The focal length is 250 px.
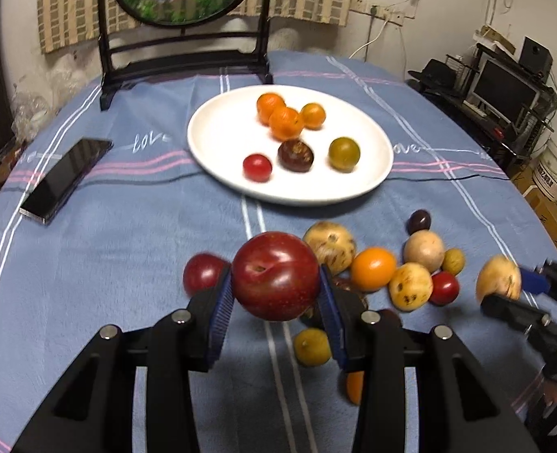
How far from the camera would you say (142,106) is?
0.349m

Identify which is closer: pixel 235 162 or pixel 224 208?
pixel 224 208

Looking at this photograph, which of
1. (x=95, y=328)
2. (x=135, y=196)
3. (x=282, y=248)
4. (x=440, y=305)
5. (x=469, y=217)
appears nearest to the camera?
(x=282, y=248)

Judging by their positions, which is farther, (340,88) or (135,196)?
(340,88)

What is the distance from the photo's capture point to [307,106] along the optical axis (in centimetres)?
31.4

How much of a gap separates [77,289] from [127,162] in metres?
0.170

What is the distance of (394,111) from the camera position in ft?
1.369

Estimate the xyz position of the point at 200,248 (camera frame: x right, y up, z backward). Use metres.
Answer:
(-0.067, -0.019, -0.206)

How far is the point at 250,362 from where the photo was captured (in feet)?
0.507

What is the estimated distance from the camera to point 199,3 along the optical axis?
319 mm

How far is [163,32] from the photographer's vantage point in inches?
29.88

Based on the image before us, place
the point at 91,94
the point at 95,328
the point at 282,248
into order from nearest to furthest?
the point at 282,248, the point at 95,328, the point at 91,94

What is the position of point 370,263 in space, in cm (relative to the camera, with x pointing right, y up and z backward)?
(7.1, -3.0, -18.4)

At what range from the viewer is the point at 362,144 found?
0.319 metres

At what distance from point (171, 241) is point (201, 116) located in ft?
0.578

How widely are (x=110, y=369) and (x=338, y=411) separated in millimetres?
150

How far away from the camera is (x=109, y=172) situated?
0.807 feet

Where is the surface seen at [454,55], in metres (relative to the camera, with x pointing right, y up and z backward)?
(1.116, 1.024, -0.983)

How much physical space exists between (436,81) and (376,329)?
4.617 feet

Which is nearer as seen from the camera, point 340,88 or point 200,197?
point 200,197

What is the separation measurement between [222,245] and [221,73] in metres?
0.450

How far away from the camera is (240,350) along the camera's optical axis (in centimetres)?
15.9

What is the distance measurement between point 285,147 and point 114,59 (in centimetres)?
113.9
